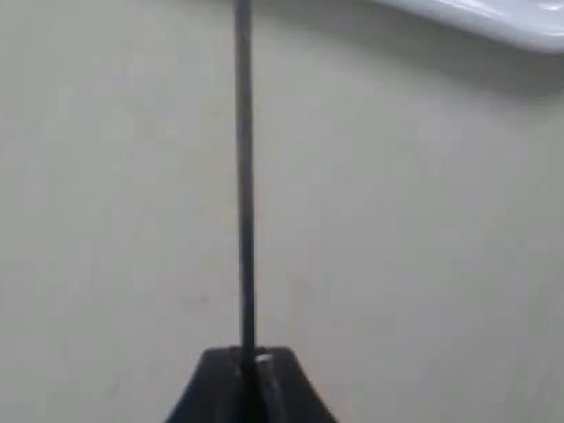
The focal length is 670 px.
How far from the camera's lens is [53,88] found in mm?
232

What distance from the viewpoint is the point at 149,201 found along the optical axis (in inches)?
9.15

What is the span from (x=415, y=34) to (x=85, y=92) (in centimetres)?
11.5

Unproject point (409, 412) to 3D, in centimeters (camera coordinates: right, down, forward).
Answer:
(4.3, 6.9, 23.4)

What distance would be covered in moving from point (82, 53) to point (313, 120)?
0.084 m

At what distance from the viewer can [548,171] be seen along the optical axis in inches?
9.23

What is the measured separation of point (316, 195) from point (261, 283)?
36 mm

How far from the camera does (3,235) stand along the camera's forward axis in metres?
0.232

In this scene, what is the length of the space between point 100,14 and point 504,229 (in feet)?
0.516

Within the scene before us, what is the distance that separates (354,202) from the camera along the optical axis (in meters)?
0.233

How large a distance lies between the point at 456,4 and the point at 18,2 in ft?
0.492

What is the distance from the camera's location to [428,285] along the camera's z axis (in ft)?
0.767

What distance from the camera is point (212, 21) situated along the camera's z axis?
23.2 centimetres

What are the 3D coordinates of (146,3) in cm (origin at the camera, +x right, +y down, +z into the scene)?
(-4.7, -7.2, 23.2)

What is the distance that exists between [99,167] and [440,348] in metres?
0.134

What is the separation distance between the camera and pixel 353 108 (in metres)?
0.233

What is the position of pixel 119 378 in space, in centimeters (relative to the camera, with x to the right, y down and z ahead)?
(-5.7, 5.9, 23.2)

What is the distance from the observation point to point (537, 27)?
23.1 cm
